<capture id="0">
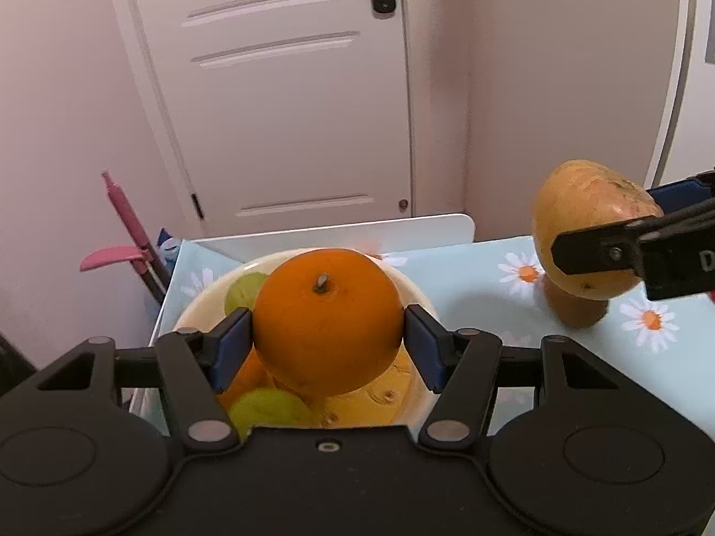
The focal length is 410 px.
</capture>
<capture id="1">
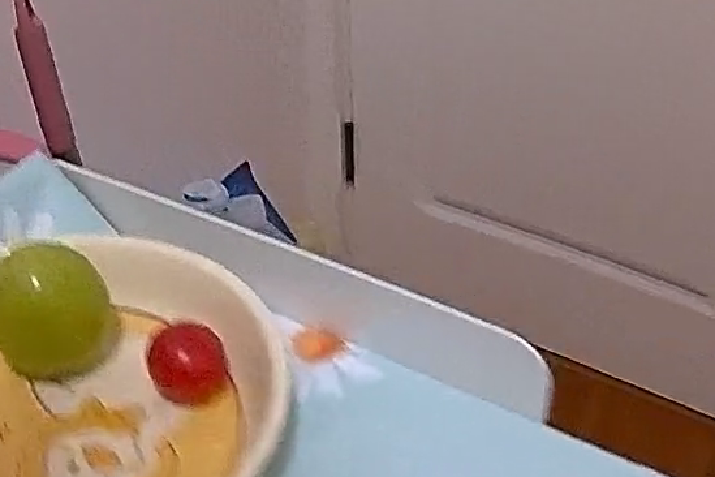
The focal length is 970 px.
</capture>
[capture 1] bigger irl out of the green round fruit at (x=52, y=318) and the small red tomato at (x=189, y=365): the green round fruit
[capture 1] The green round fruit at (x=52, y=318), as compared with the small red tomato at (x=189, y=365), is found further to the left in the image.
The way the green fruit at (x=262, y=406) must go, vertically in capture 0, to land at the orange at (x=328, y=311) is up.
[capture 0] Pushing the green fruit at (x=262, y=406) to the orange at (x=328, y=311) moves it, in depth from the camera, closer
